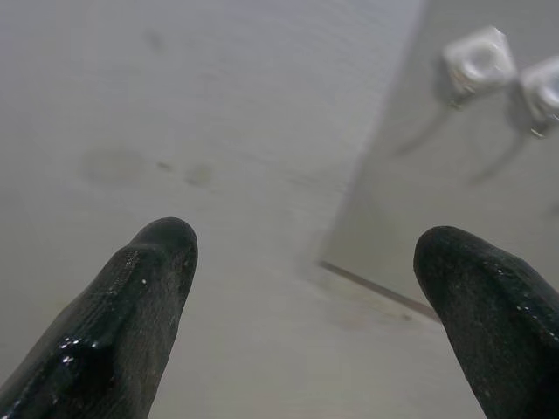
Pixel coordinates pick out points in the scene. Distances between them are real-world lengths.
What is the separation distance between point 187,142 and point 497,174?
0.280 meters

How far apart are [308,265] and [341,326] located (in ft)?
0.220

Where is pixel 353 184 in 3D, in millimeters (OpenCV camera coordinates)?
(61, -20, 320)

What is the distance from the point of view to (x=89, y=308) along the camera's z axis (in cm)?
6.0

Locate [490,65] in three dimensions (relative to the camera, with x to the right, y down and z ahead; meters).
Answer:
(0.158, -0.109, 0.274)

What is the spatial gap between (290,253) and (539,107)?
23.5cm

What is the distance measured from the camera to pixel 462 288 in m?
0.080

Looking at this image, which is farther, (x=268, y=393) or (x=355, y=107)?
(x=268, y=393)

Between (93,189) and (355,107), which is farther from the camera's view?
(93,189)

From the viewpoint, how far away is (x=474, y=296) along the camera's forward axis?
0.247 ft

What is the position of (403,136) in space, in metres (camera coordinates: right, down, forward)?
(0.101, -0.059, 0.302)

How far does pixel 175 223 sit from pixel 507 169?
0.926 feet

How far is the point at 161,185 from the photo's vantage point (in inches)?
14.63

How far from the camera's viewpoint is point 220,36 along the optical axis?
0.330m

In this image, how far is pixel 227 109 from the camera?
0.340 metres

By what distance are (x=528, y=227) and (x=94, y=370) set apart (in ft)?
1.065

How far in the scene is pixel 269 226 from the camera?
0.347m

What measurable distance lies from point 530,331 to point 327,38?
0.297 meters

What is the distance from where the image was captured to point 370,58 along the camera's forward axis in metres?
0.300

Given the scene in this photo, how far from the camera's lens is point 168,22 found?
0.341m
